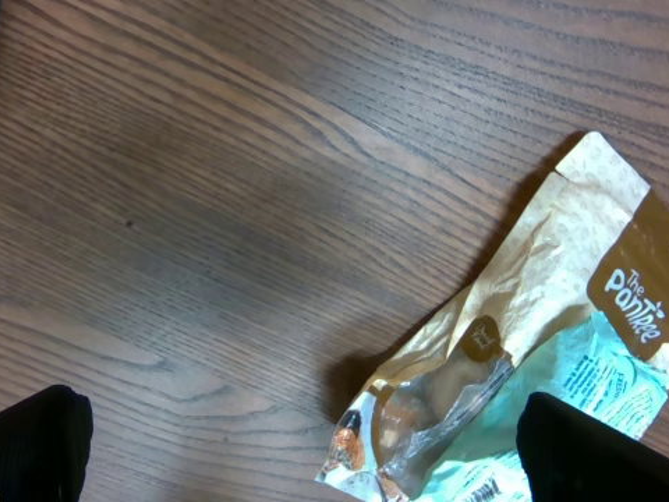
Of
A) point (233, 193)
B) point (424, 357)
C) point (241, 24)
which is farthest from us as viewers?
point (424, 357)

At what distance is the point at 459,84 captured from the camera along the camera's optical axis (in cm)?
22.1

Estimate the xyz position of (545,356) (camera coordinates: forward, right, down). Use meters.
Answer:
(0.225, 0.101, 0.051)

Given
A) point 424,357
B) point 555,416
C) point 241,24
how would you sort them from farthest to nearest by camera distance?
point 424,357 > point 241,24 > point 555,416

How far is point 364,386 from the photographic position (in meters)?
0.24

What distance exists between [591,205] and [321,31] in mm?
159

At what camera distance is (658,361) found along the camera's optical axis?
25.3 centimetres

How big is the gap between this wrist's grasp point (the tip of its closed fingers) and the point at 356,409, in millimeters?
147

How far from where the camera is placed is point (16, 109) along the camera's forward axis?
0.21m

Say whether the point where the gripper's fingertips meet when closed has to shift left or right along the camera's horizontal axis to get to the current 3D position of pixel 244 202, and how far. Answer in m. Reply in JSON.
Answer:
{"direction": "left", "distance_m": 0.038}

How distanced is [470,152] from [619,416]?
14.7 centimetres

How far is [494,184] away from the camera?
236 millimetres

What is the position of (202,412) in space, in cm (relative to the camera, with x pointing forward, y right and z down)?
(26.1, -7.8, 9.5)

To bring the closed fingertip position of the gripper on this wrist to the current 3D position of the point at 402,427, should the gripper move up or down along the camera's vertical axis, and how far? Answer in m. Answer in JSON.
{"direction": "down", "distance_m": 0.055}

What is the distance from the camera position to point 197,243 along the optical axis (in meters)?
0.23

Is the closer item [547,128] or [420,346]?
[547,128]

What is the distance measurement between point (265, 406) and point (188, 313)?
0.07 metres

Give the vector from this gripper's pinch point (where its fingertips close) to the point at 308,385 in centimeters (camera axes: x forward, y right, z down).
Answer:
(16.6, -0.7, 4.4)

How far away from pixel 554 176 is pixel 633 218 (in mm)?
43

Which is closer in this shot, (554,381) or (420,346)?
(554,381)

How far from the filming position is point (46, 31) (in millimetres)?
198

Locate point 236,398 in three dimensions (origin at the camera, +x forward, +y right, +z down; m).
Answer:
(0.260, -0.058, 0.086)

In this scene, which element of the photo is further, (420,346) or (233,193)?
(420,346)

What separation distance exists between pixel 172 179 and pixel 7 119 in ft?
0.27

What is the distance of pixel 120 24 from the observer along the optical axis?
200mm

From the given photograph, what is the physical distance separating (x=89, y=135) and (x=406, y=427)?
0.21 meters

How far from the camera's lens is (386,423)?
23.2 cm
